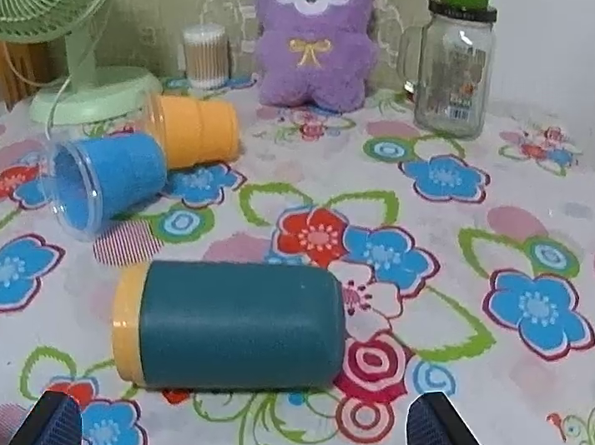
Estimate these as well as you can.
(1) Turn the photo upside down with a half-turn. Is the orange cup at [194, 132] then to the right or left of the blue cup at [101, 181]?
Solution: Left
(2) Which side edge of the image, left or right, would the blue cup at [101, 181] reach first if pushed sideways along the shortest route out?
Solution: Left
(3) After a left-right mirror of this image, would the orange cup at [194, 132] sit in the left or right half?
Solution: Right
